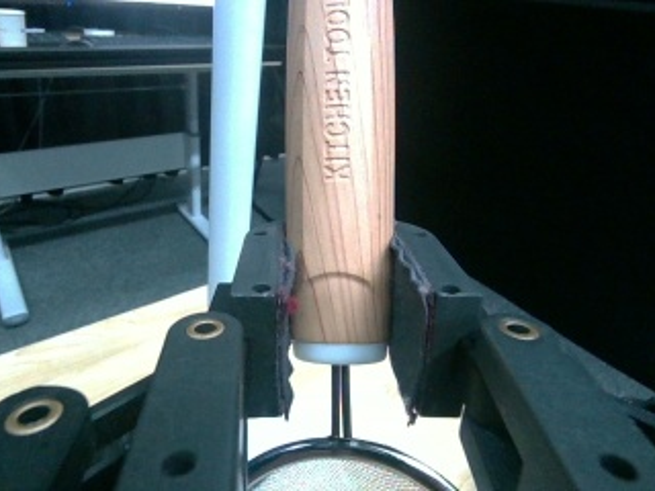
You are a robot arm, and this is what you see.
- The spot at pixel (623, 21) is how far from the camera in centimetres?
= 97.2
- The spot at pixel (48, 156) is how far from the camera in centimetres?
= 139.4
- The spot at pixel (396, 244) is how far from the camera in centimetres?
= 10.0
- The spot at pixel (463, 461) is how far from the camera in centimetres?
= 39.7
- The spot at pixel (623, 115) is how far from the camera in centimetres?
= 101.0
